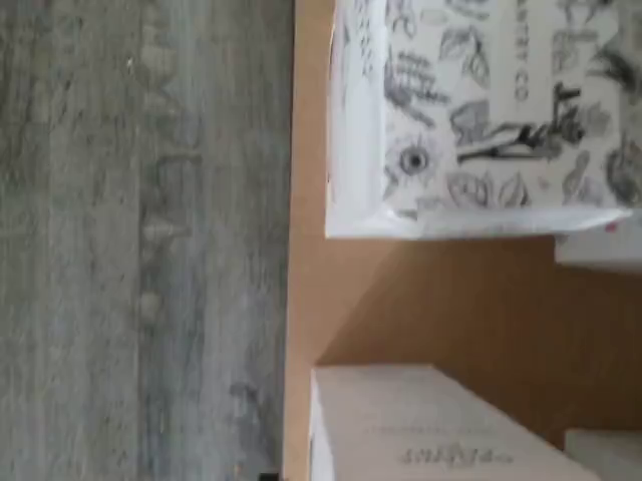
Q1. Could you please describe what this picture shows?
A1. A slightly blurry view shows white packages, one covered in black illustrations, on a tan surface beside grey wood-grain planks.

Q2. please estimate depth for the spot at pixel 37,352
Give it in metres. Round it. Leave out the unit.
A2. 0.38

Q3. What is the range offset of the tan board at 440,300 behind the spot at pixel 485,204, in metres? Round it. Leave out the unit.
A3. 0.19

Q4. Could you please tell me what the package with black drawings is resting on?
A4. A tan surface

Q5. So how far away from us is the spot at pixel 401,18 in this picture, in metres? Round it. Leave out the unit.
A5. 0.14

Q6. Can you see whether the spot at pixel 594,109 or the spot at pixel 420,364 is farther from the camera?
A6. spot at pixel 420,364

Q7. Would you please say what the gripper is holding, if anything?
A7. Nothing that can be seen

